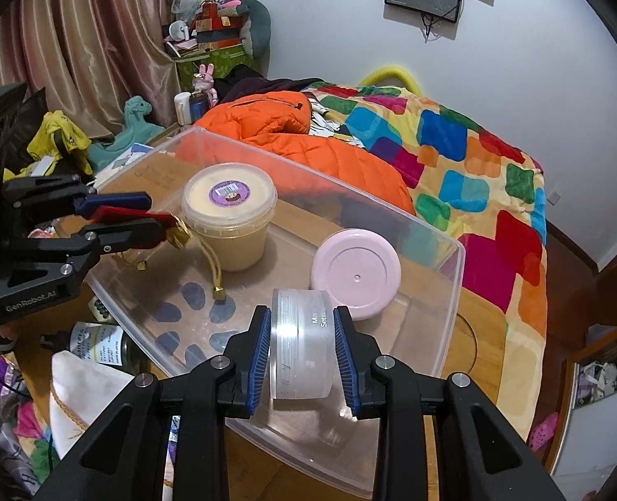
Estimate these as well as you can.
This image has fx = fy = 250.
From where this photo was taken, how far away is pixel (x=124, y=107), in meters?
The depth is 1.235 m.
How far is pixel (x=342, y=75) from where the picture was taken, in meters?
I'd estimate 1.357 m.
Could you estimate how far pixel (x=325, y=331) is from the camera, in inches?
About 4.5 in.
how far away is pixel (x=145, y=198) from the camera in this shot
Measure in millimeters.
153 mm or so.
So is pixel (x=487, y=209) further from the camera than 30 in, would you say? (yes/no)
No.
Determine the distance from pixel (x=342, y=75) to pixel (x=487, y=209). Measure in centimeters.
Somewhere around 138.9 cm.
